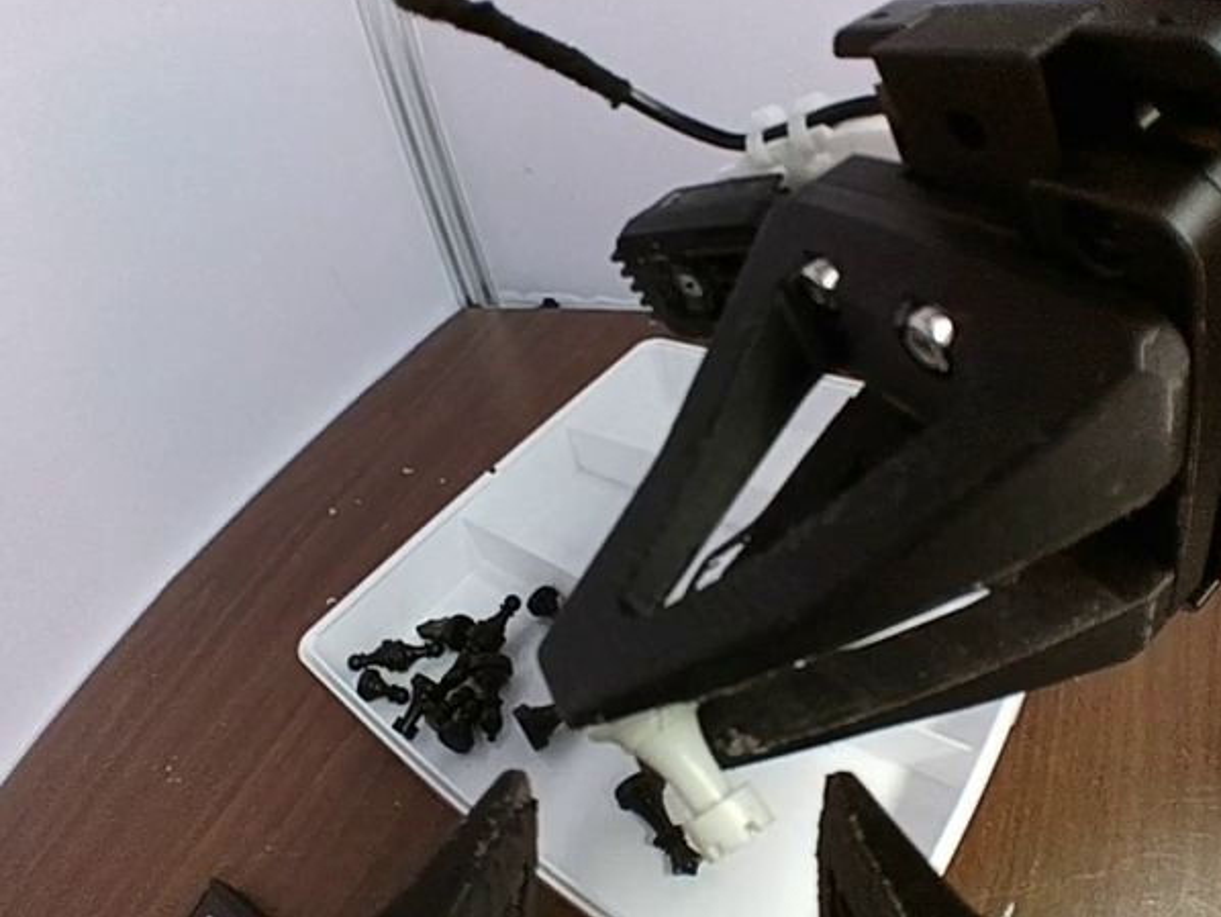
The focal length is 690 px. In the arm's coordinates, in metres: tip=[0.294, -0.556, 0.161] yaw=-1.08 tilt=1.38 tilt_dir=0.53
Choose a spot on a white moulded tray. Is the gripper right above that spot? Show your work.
White moulded tray: at (923, 770)
Going straight down, the gripper lands at: (679, 805)
Gap right in the picture ~ 0.060 m
Gap up in the picture ~ 0.064 m
Picture right, in the arm's axes = (cos(yaw), sin(yaw)) = (cos(-1.08), sin(-1.08)) = (0.471, -0.882)
Picture up, in the arm's axes = (-sin(yaw), cos(yaw)) = (0.882, 0.471)
Move = gap right * picture right + gap up * picture up = 0.060 * (0.471, -0.882) + 0.064 * (0.882, 0.471) = (0.085, -0.023) m
New position = tip + move = (0.294, -0.556) + (0.085, -0.023) = (0.379, -0.579) m
Length of the move = sqrt(0.085**2 + (-0.023)**2) = 0.088 m
Lined up (within 0.02 m)? 0.088 >= 0.02, so no
